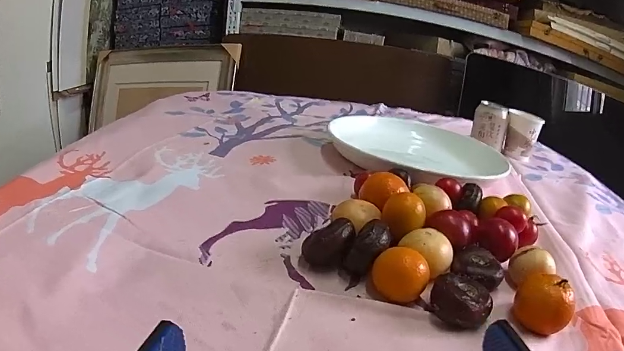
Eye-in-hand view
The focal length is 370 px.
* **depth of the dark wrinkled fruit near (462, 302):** 214 mm
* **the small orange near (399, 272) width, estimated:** 37 mm
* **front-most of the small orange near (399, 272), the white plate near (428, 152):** the small orange
